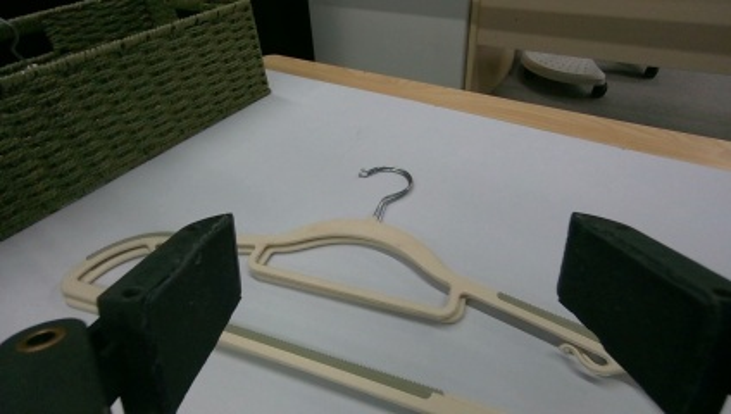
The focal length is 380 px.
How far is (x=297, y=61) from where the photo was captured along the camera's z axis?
0.656 m

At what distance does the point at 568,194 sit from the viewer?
0.316 m

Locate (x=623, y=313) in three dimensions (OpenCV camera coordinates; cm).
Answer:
(5.3, 2.2, 7.6)

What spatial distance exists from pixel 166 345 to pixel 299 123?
1.347 feet

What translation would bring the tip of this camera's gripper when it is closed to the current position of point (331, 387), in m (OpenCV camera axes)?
(-0.028, 0.096, 0.100)

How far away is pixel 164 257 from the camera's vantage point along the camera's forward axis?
0.071 m

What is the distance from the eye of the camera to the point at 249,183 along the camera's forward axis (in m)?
0.368

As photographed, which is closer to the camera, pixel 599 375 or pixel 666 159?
pixel 599 375

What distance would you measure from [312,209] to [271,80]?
31.4 cm

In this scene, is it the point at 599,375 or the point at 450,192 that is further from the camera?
the point at 450,192

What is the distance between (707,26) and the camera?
1015 millimetres

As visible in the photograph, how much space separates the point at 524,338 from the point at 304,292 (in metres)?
0.146

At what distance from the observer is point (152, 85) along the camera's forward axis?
39.2cm

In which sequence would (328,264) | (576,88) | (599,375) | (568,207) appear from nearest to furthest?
(599,375) → (328,264) → (568,207) → (576,88)

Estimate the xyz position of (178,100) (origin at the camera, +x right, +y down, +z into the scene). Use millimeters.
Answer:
(-210, -119, 421)

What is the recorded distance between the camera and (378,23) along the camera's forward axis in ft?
4.973

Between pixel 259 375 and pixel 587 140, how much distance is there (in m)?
0.362

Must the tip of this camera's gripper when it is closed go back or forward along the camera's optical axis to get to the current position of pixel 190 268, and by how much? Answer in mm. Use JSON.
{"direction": "back", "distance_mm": 41}

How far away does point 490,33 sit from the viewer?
4.457 ft

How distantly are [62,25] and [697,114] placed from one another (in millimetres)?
1968

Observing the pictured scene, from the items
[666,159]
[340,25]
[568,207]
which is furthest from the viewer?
[340,25]

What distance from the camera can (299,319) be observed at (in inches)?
9.73

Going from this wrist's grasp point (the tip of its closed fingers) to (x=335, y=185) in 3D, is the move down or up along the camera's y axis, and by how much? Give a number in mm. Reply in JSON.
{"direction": "up", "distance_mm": 26}

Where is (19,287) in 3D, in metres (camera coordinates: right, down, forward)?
(-0.267, 0.063, 0.288)

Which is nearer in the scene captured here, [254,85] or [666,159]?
[666,159]

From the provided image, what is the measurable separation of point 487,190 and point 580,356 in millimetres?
156

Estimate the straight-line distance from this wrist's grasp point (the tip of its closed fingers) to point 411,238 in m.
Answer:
0.181
